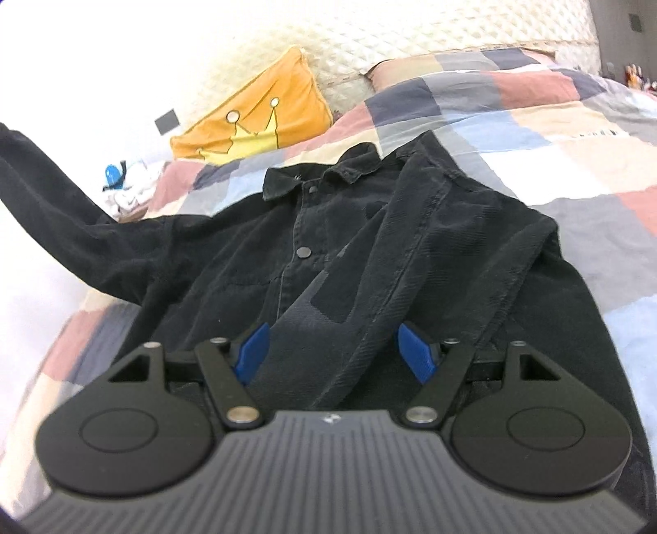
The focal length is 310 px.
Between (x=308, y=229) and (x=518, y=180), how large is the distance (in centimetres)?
30.5

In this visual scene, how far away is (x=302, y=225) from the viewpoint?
387 mm

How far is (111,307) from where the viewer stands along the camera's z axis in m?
0.47

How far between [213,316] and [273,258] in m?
0.10

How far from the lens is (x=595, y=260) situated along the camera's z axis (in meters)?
0.22

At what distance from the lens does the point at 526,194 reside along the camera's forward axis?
13.26 inches

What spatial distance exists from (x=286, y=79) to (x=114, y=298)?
80.7cm

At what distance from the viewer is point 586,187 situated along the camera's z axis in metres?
0.31

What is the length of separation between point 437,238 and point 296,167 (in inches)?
14.13

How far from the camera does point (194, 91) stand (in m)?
1.02

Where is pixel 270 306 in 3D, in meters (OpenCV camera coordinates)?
(-0.066, 0.051, 0.294)

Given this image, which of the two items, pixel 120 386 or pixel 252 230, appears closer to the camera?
pixel 120 386

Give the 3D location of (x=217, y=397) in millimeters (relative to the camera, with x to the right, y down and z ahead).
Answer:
(-28, 33, 61)

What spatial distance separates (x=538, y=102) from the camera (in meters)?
0.56

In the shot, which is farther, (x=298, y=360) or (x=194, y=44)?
(x=194, y=44)

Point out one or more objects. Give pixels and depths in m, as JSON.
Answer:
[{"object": "headboard", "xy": [369, 44], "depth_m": 0.856}, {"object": "black jacket", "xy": [328, 263], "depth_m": 0.305}, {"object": "yellow cushion", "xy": [254, 123], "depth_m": 0.903}, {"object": "patchwork quilt", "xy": [533, 136], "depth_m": 0.472}]

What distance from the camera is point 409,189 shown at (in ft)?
0.97

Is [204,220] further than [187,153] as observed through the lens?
No
